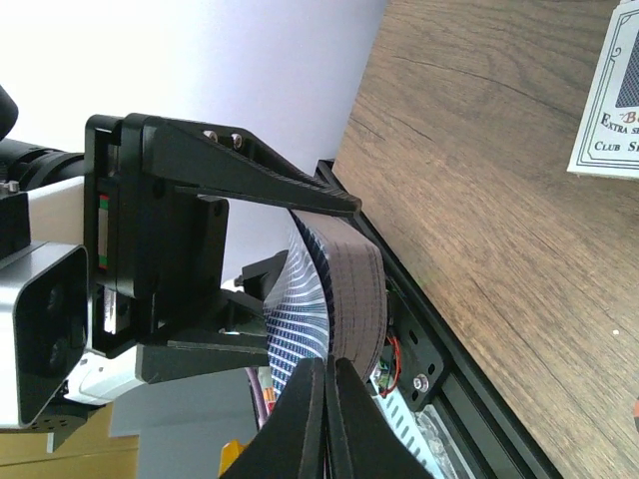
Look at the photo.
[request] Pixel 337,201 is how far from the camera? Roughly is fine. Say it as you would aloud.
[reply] Six inches
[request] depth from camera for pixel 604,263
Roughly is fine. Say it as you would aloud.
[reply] Nine inches
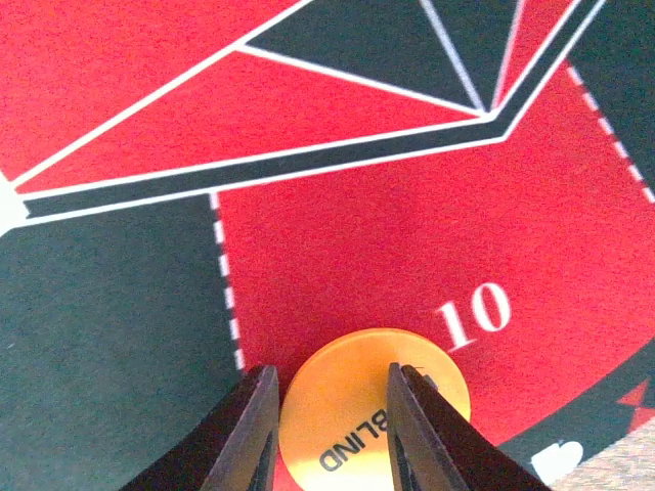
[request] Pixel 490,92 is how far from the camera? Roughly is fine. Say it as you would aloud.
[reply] Four inches
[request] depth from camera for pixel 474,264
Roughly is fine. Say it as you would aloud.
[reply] Four inches
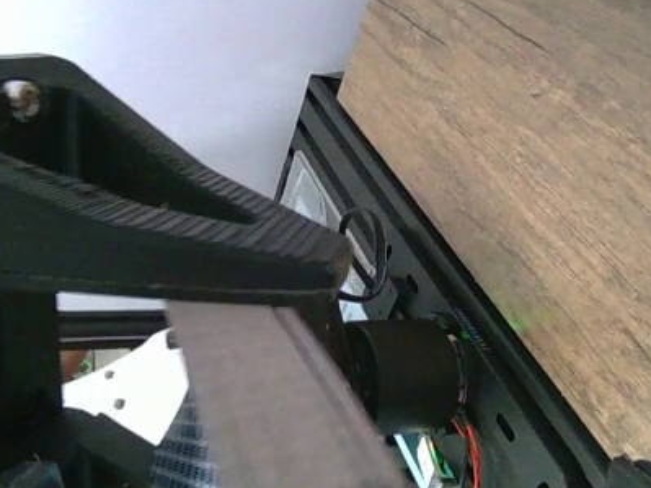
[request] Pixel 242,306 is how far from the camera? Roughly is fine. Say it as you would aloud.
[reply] Three inches
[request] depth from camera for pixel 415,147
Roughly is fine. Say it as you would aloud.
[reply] Sixteen inches
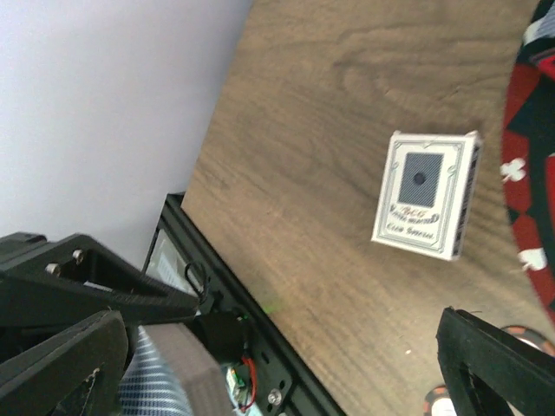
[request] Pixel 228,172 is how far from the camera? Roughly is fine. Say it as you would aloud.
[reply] Nineteen inches
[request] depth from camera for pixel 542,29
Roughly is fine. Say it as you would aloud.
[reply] Nine inches
